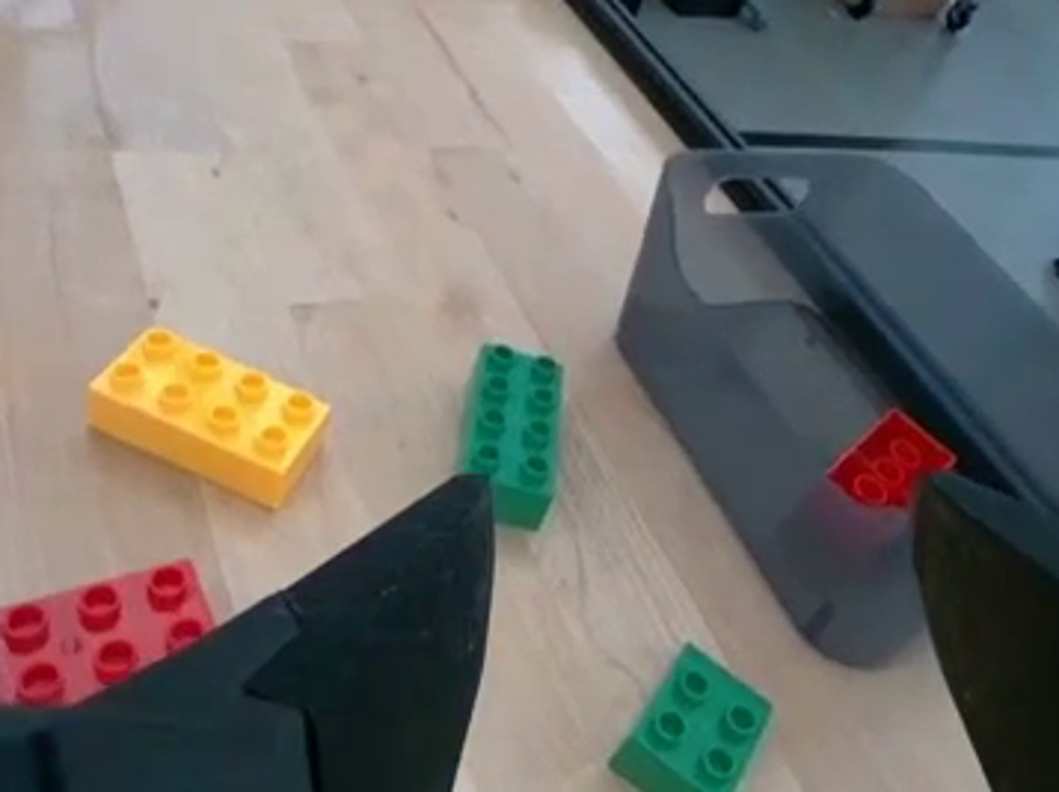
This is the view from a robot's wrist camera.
Which side of the red block located at (x=45, y=651), left or right from the camera's view, is nearer to the green studded plastic brick located at (x=683, y=754) for a hand to reach in?
=> right
Is it false that the yellow brick located at (x=182, y=401) sits left of the photo's centre?
=> no
Treated as a south-up map, would the red block located at (x=45, y=651) lie to the south of the yellow brick located at (x=182, y=401)?
=> no
A point one quarter of the way from the red block located at (x=45, y=651) toward the green studded plastic brick located at (x=683, y=754) lies on which side of the red block located at (x=45, y=651), left or right?
=> right
